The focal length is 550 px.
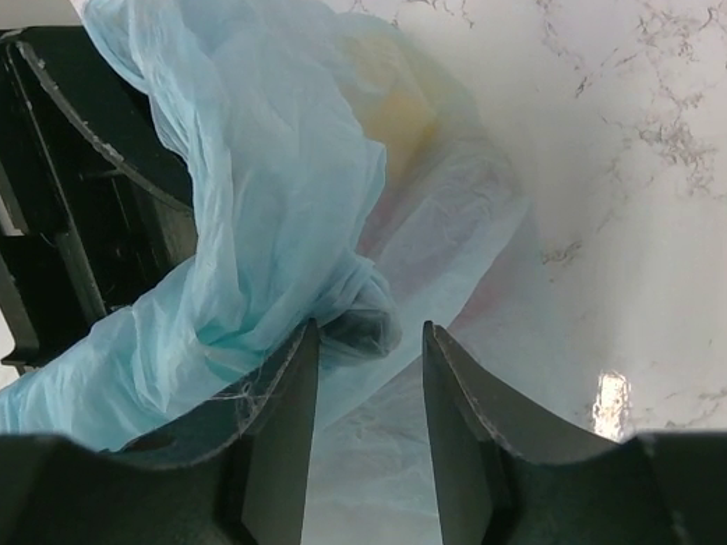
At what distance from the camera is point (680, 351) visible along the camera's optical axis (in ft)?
0.984

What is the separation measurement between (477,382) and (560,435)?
2.6 centimetres

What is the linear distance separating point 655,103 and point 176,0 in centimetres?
28.5

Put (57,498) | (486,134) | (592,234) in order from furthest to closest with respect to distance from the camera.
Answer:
(486,134), (592,234), (57,498)

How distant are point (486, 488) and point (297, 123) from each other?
0.105 m

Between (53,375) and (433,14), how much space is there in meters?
0.330

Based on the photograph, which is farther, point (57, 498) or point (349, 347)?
point (349, 347)

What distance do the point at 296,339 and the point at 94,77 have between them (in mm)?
88

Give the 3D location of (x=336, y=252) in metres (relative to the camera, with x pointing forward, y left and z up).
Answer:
(0.147, 0.007, 0.005)

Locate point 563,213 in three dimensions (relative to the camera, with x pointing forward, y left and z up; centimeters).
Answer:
(32.8, -12.2, 3.6)

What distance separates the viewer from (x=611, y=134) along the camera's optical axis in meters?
0.322

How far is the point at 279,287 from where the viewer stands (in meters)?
0.141

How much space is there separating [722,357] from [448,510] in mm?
262

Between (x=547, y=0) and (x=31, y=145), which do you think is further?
(x=547, y=0)

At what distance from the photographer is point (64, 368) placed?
14.0 cm

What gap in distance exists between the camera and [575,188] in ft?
1.072

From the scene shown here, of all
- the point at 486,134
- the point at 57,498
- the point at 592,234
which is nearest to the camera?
the point at 57,498

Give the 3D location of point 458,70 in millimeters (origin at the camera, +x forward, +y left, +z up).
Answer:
(359, -63, 135)

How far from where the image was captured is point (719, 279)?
29.6 cm

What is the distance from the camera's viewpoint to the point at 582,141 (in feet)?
1.073

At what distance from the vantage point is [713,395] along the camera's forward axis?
0.961 feet

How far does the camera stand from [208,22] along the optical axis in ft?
0.449

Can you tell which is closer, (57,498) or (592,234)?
(57,498)
